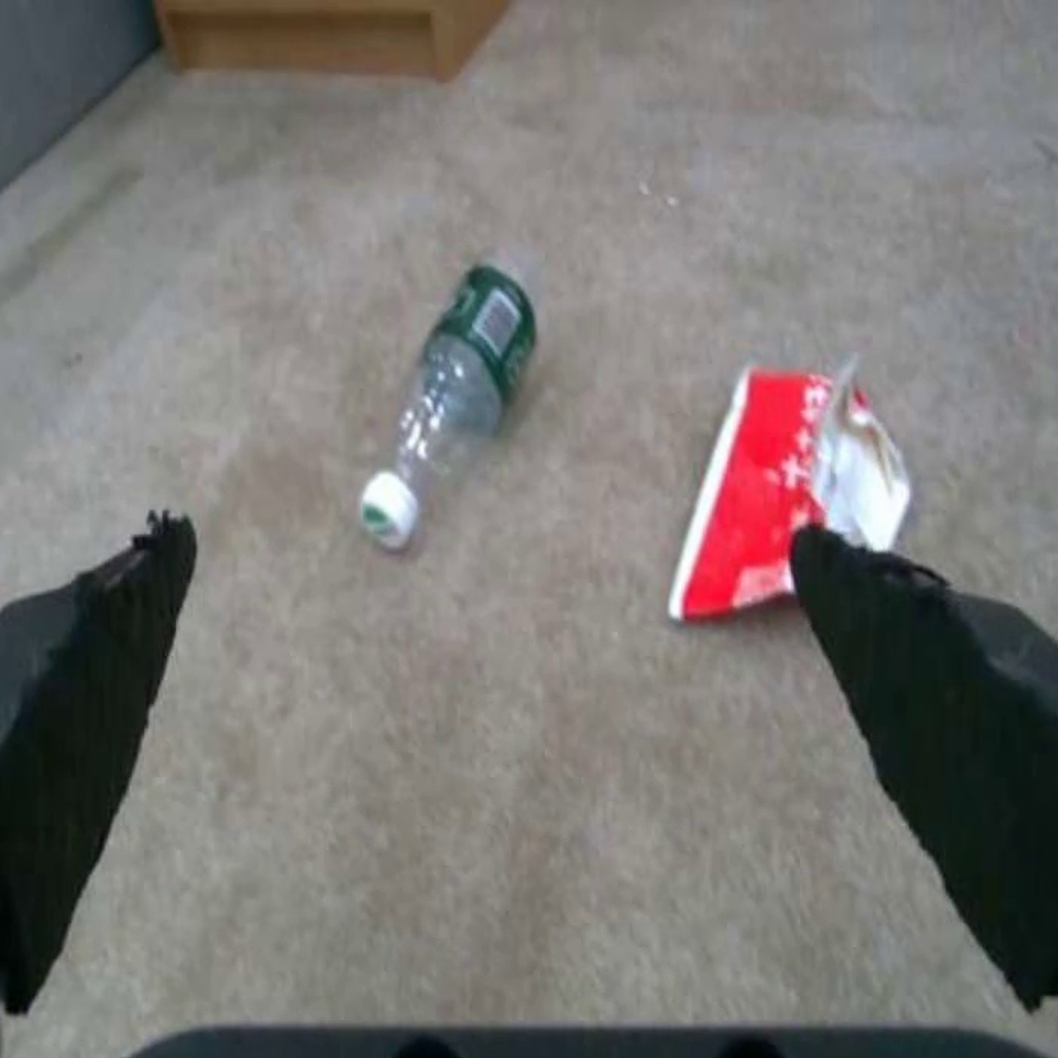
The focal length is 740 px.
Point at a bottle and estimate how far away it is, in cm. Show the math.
Position in the image: (483, 339)
Opposite edges: (414, 390), (498, 425)
Span in the image = sqrt((498 - 414)**2 + (425 - 390)**2) = 91 px
Actual span ~ 5.4 cm
Depth = focal length * actual span / span in the image = 740 * 5.4 / 91 = 43.9 cm
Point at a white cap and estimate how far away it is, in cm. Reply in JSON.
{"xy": [387, 503], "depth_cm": 40.5}
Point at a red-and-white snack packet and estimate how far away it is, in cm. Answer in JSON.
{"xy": [802, 453], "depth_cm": 41.1}
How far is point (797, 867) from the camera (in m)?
0.302
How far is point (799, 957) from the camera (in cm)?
28.3
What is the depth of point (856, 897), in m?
0.292
